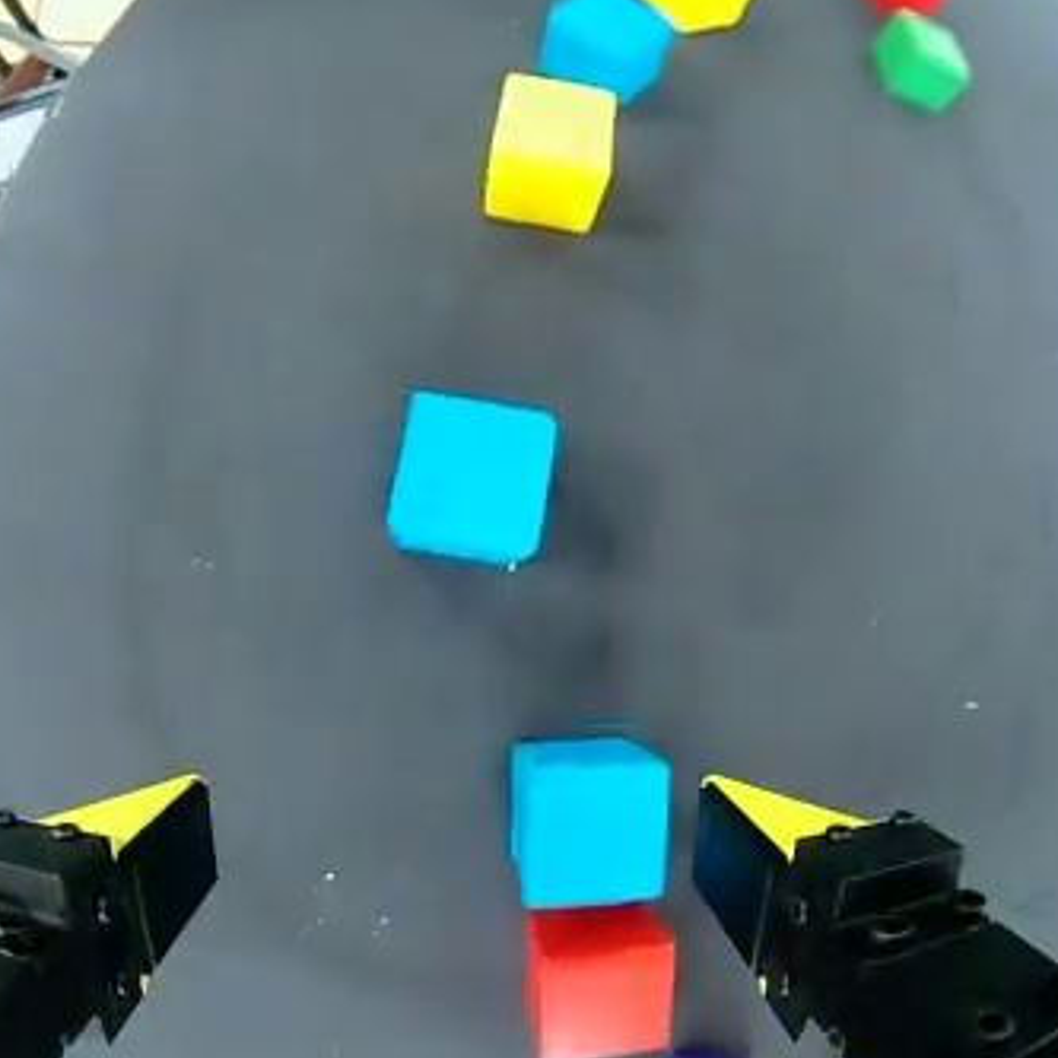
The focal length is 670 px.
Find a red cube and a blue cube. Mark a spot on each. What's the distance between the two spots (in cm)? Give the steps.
Red cube: at (602, 964), depth ≈ 12.0 cm
Blue cube: at (474, 455), depth ≈ 13.0 cm
Difference across the image ≈ 10.8 cm
Depth difference = 13.0 − 12.0 = 1.0 cm
Total distance = √(difference across the image² + depth difference²) = √(10.8² + 1.0²) = 10.8 cm
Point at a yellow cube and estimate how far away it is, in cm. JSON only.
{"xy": [554, 128], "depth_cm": 14.2}
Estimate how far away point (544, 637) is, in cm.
15.8
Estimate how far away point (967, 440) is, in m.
0.170
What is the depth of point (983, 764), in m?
0.158
